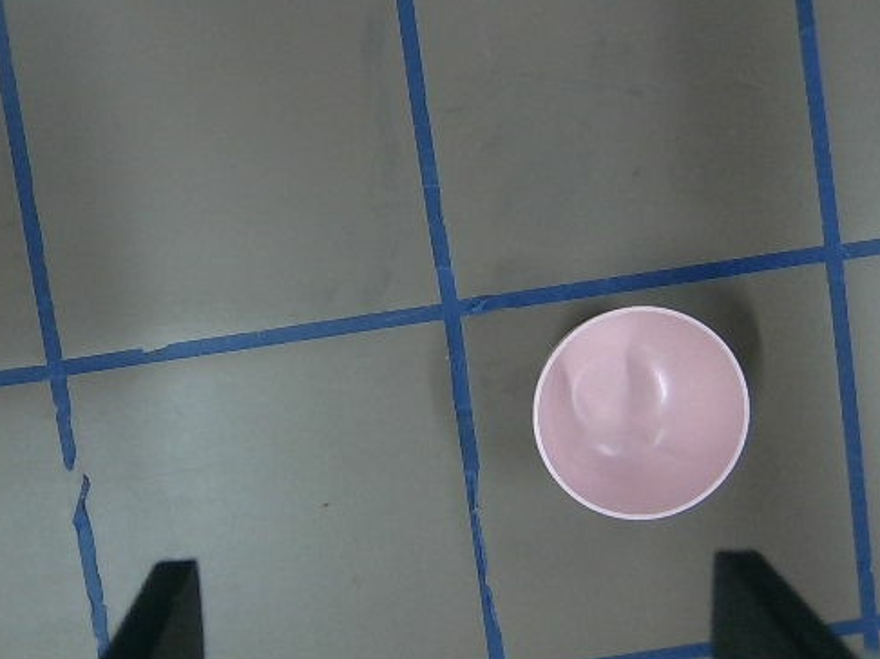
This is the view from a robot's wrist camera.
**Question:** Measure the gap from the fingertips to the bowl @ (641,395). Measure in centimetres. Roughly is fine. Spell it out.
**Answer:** Thirty-eight centimetres

